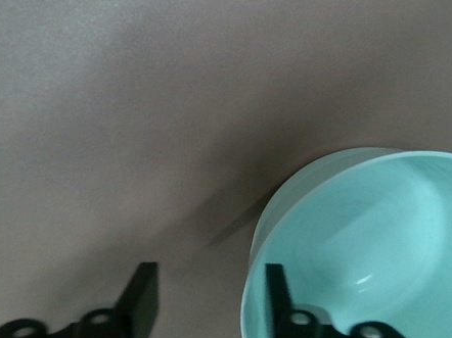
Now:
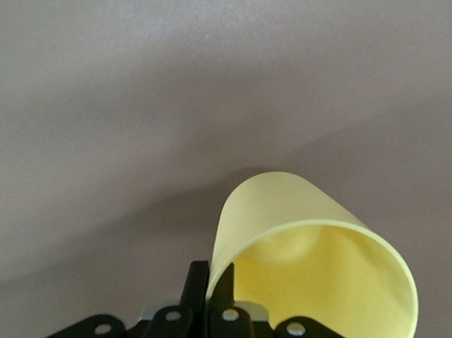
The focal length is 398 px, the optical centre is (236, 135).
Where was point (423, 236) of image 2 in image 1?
out of view
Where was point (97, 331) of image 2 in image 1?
on the gripper
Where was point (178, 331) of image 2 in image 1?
on the gripper
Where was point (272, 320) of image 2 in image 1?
moved
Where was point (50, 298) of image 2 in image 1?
out of view
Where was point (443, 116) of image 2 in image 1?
out of view
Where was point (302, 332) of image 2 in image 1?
on the gripper
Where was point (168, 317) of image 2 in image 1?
on the gripper
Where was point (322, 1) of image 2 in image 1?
out of view
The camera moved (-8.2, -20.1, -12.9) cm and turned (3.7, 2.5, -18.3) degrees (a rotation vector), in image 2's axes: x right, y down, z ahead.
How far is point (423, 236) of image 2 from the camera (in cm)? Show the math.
Same point in image 1: out of view, so can't triangulate
Depth ≈ 26.2 cm
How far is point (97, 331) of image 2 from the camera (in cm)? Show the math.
Same point in image 1: it moves with the camera, so can't triangulate
Depth ≈ 10.7 cm
